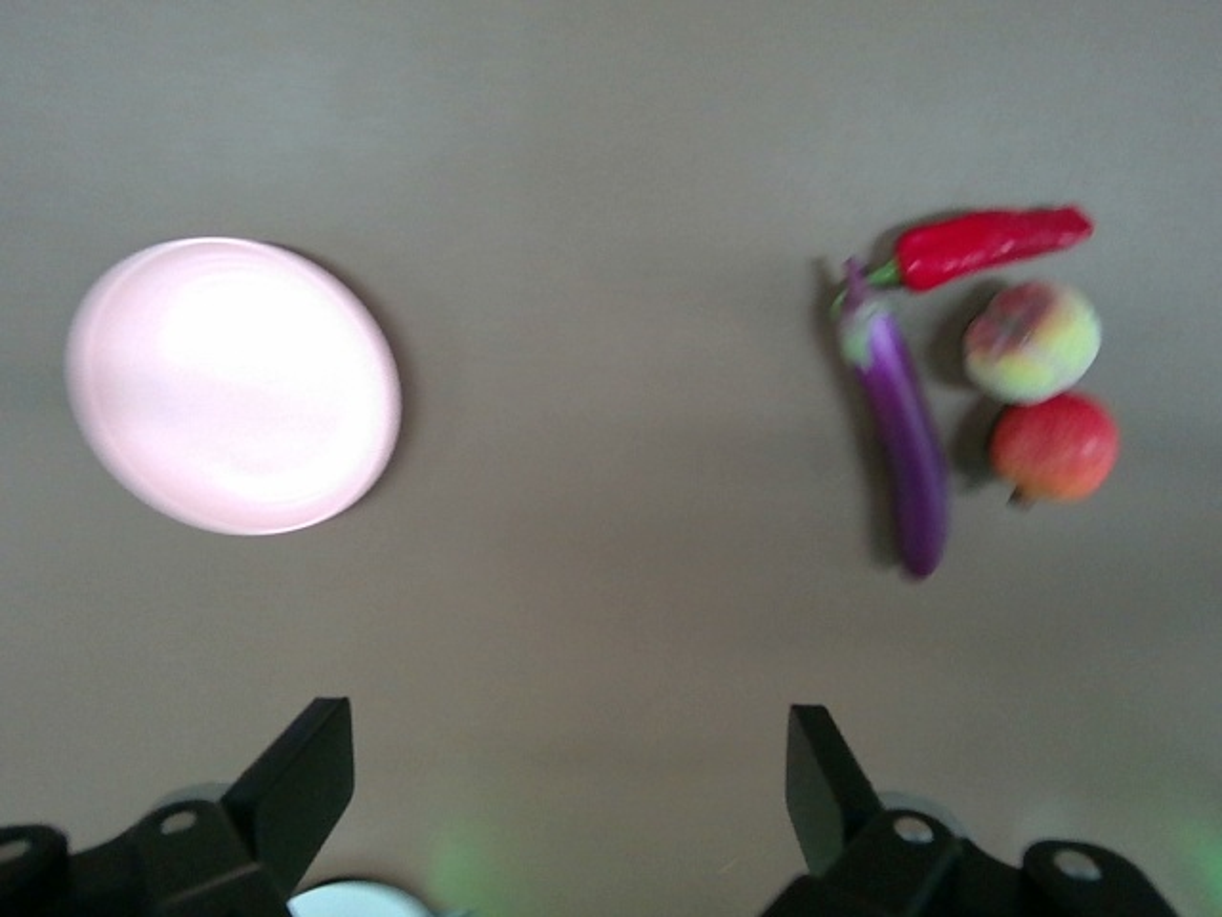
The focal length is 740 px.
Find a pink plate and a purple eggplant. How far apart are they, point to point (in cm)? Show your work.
Pink plate: at (235, 381), depth ≈ 48.8 cm
Purple eggplant: at (871, 344), depth ≈ 48.8 cm
Difference across the image ≈ 42.2 cm
Depth difference = 48.8 - 48.8 = 0.0 cm
Straight-line distance = √(difference across the image² + depth difference²) = √(42.2² + 0.0²) = 42.2 cm
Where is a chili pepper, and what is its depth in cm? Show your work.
Position in the image: (936, 253)
Edges: (872, 273), (1080, 211)
Apparent span = √((1080 - 872)² + (273 - 211)²) = 217 px
Real span ≈ 14.7 cm
Depth = focal length · real span / apparent span = 740 · 14.7 / 217 = 50.1 cm
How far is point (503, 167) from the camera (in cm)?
46.6
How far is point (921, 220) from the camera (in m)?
0.50
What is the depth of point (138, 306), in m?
0.46
